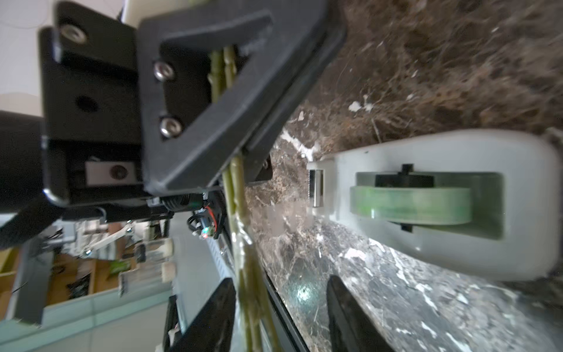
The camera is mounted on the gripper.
If this photo were rotated 90 degrees counterclockwise, would the grey tape near (426, 198) end up below or above the stems near (246, 289)?
above
Would a person facing the camera see the stems near (246, 289) to the left of the grey tape near (426, 198)?
no
